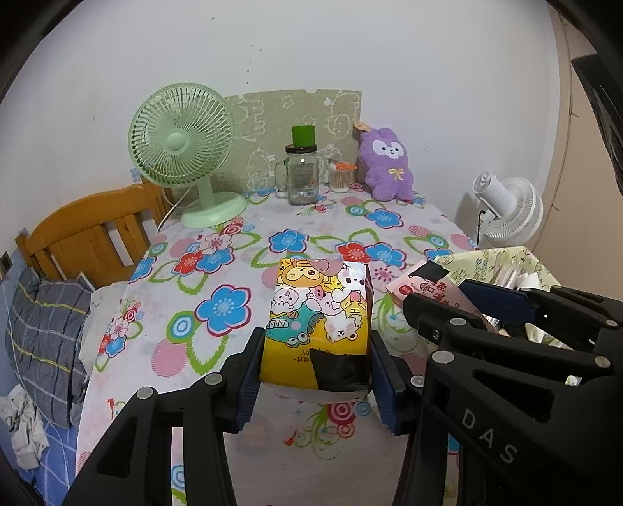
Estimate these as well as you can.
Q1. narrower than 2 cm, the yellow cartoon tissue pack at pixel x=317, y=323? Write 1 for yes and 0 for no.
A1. 0

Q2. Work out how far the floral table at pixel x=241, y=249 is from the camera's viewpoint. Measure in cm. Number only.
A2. 42

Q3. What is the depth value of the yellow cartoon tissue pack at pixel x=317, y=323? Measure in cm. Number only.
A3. 11

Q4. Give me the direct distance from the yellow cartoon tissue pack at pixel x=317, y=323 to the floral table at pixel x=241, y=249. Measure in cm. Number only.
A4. 35

